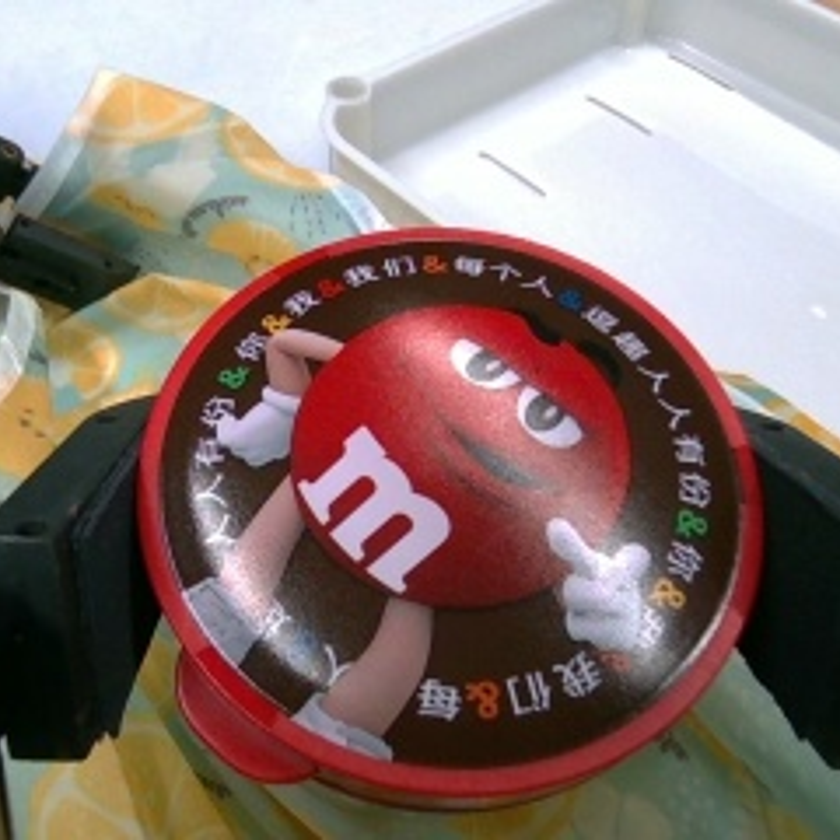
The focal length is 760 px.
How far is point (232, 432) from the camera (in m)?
0.088
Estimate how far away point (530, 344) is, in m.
0.094
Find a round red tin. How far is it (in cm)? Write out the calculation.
Pixel: (446, 505)
Opposite edges: (141, 518), (757, 518)
Apparent size = 757 - 141 = 616 px
Actual size: about 6.8 cm
Depth = focal length * actual size / apparent size = 760 * 6.8 / 616 = 8.4 cm
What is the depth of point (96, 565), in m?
0.075
